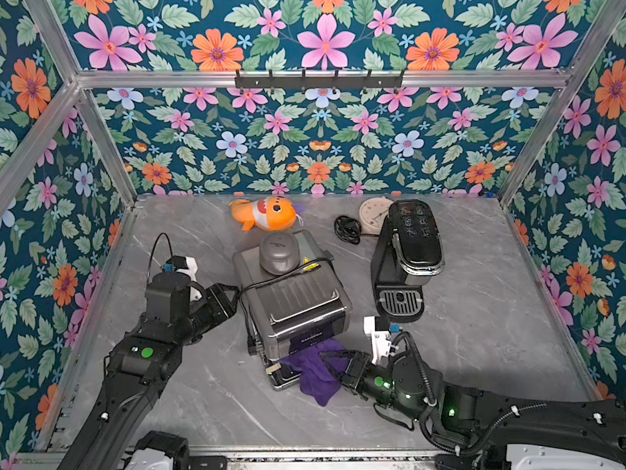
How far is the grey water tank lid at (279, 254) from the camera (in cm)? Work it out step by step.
True size ~ 8.3 cm
Edge pixels: (279, 231), (279, 276)
Apparent size = 276 - 231 = 45 px
Focal length ~ 390 px
Distance from the camera = focal length * true size / apparent size = 390 * 8.3 / 45 = 71.9 cm
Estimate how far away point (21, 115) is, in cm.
79.8
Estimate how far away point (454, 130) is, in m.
1.089
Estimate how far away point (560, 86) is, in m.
0.955
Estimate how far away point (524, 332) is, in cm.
94.4
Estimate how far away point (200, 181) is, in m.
1.222
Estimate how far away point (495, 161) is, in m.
1.168
